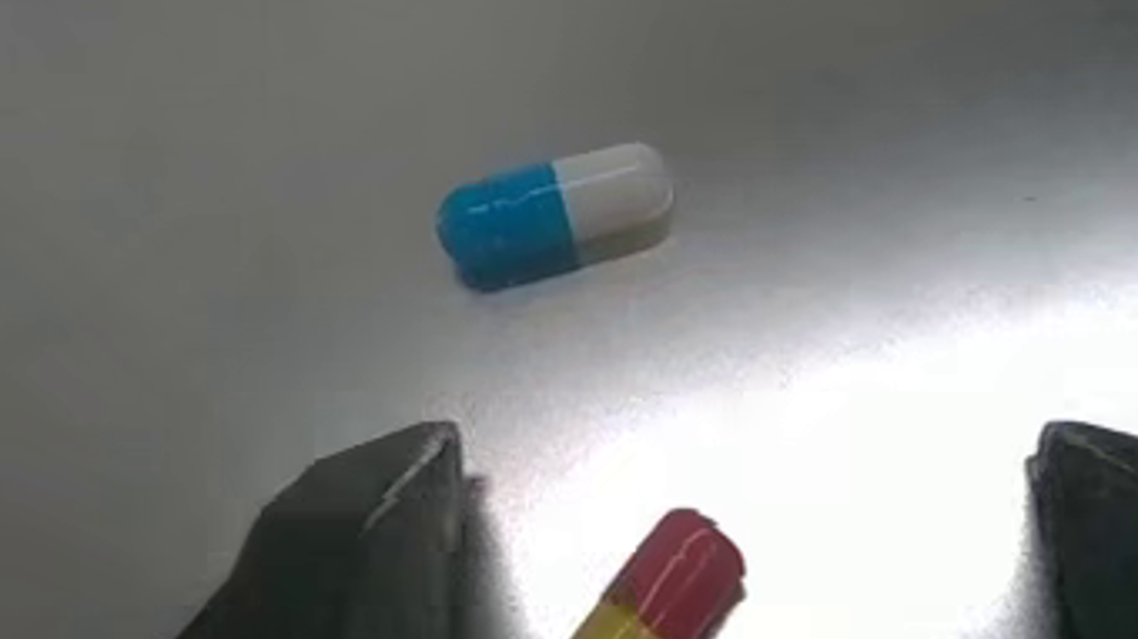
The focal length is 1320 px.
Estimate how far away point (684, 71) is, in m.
0.123
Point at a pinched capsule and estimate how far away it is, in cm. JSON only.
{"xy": [677, 587], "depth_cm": 10.0}
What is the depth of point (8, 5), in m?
0.134
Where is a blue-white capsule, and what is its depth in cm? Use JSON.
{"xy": [527, 222], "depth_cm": 11.0}
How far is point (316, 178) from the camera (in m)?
0.122
